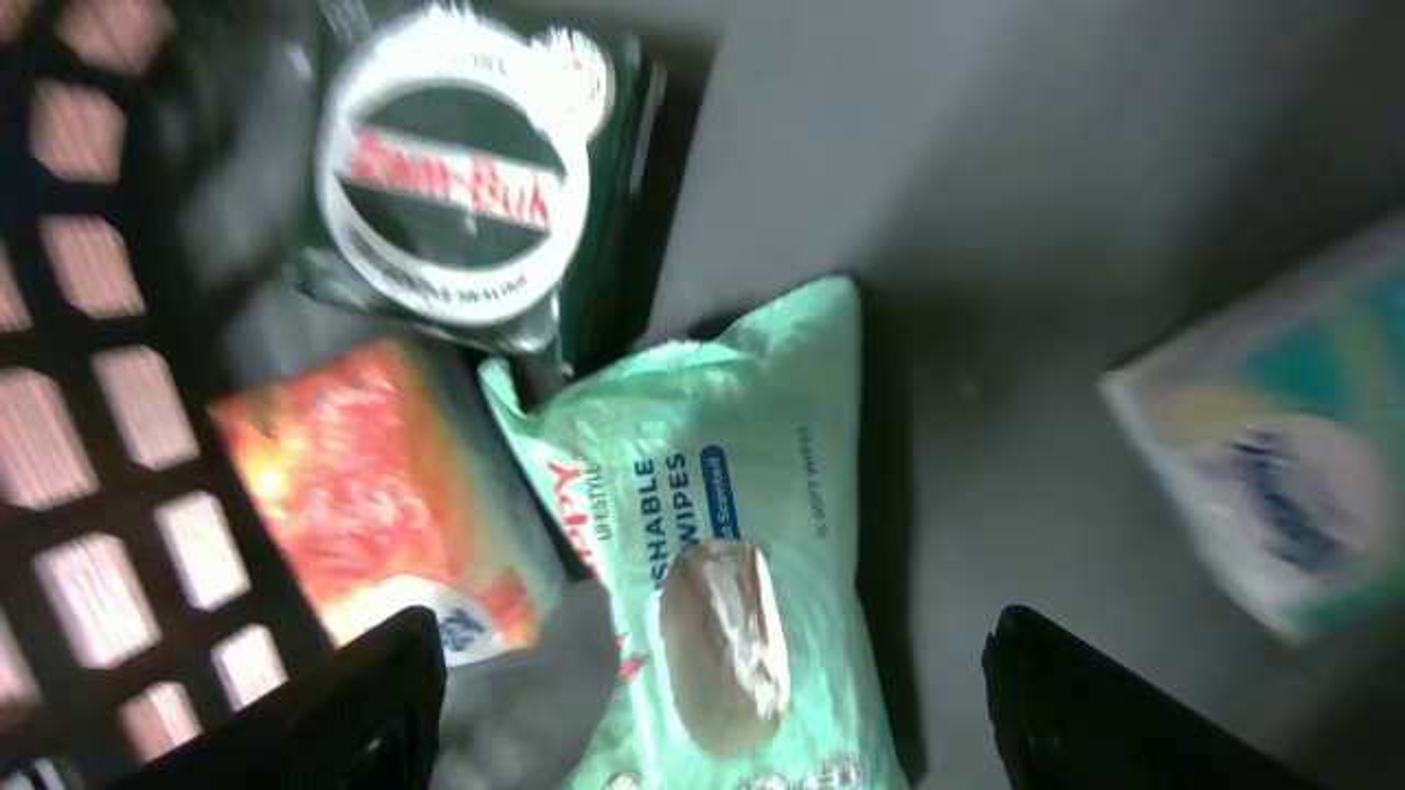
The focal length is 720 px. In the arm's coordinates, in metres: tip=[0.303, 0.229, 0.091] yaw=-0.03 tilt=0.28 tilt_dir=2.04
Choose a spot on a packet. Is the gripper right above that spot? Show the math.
Packet: at (686, 457)
Spot straight below the gripper: (731, 532)
Error right in the image ≈ -0.009 m
Error up in the image ≈ 0.014 m
Image right, in the arm's axes = (cos(yaw), sin(yaw)) = (cos(-0.03), sin(-0.03)) = (1.000, -0.030)
Image up, in the arm's axes = (-sin(yaw), cos(yaw)) = (0.030, 1.000)
Move = error right · image right + error up · image up = -0.009 · (1.000, -0.030) + 0.014 · (0.030, 1.000) = (-0.009, 0.014) m
Target = tip + move = (0.303, 0.229) + (-0.009, 0.014) = (0.294, 0.243) m
Distance to move = √((-0.009)² + 0.014²) = 0.017 m
Lined up (within 0.02 m)? 0.017 < 0.02, so yes
